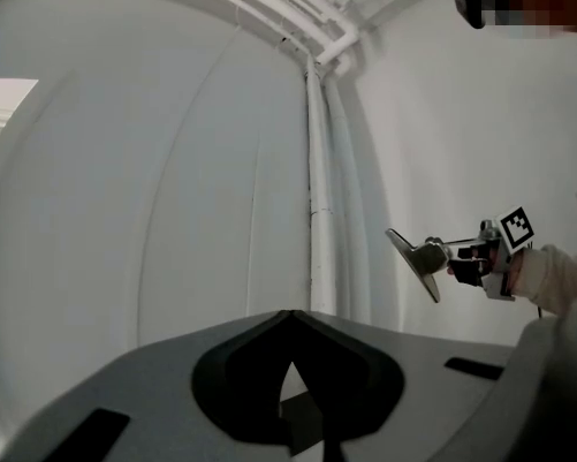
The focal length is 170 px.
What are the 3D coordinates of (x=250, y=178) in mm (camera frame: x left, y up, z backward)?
(124, 173, -545)

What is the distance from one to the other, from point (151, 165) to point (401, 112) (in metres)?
1.386

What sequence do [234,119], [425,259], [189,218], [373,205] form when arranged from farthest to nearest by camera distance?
[373,205]
[234,119]
[189,218]
[425,259]

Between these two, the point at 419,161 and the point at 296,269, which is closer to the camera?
the point at 296,269

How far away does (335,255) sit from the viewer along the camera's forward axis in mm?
556

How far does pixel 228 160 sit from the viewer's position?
1.671 ft

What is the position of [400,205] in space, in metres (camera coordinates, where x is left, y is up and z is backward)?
(-0.614, 0.140, -0.854)

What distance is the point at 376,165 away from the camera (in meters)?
0.997

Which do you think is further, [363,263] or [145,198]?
[363,263]

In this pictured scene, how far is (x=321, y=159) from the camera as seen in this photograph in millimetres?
677

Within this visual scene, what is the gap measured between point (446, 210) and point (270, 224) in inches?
33.16

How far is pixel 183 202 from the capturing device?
408 millimetres

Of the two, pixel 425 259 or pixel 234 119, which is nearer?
pixel 425 259

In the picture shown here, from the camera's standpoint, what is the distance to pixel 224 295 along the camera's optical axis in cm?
42.2

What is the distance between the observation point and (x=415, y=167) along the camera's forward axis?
0.817 metres

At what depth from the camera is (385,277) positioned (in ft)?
2.765

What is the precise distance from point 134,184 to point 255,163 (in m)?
0.370

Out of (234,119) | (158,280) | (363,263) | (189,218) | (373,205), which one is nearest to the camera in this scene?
(158,280)

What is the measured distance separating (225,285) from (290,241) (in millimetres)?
259

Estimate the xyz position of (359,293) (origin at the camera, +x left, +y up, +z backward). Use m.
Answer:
(-0.290, -0.254, -0.653)

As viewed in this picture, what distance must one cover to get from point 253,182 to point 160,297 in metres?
0.420

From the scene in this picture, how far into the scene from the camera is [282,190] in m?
0.617

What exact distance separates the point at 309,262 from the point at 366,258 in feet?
0.902
